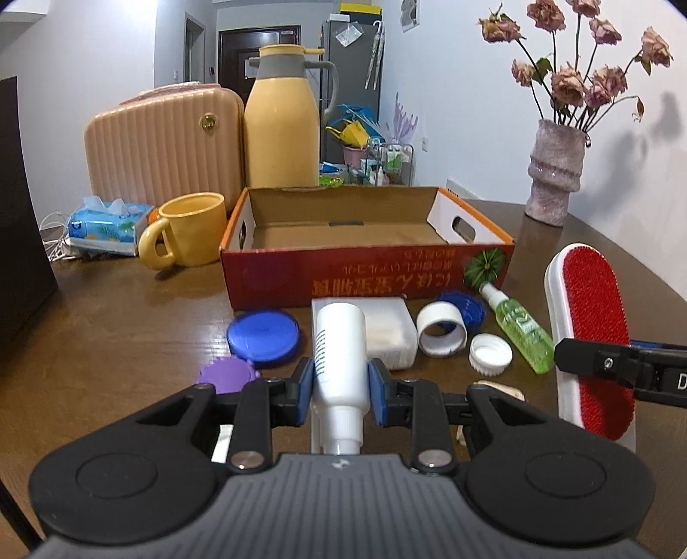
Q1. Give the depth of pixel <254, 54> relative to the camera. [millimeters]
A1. 3534

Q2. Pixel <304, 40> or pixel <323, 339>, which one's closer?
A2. pixel <323, 339>

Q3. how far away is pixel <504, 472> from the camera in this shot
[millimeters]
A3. 51

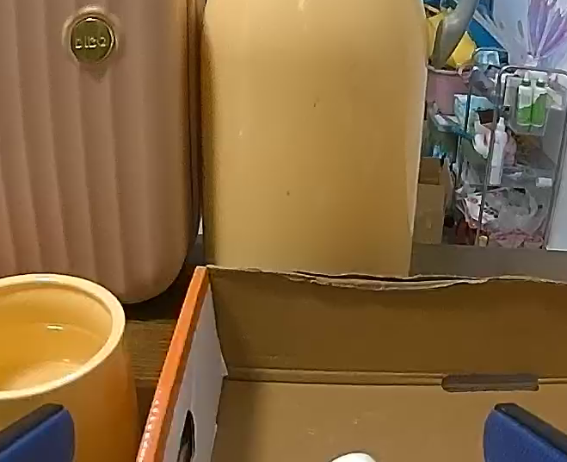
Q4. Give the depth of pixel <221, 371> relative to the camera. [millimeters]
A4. 335

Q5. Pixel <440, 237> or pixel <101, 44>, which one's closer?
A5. pixel <101, 44>

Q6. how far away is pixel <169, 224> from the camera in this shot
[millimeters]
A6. 377

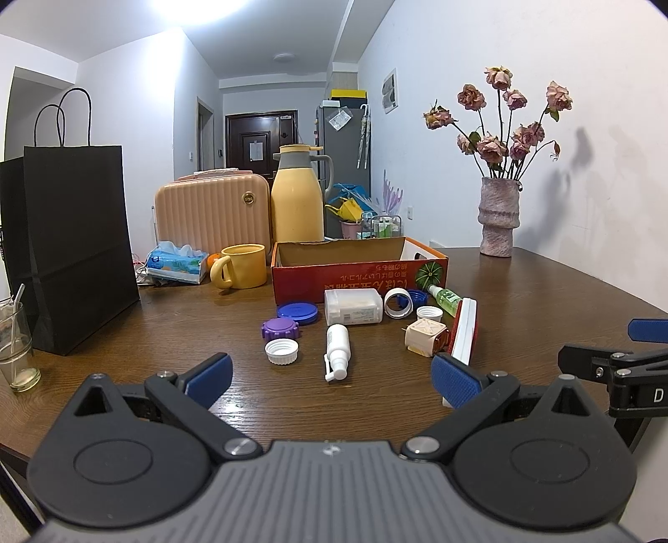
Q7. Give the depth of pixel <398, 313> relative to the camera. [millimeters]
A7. 493

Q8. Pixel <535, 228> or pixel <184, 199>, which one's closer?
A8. pixel <184, 199>

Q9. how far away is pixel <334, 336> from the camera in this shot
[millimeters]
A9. 386

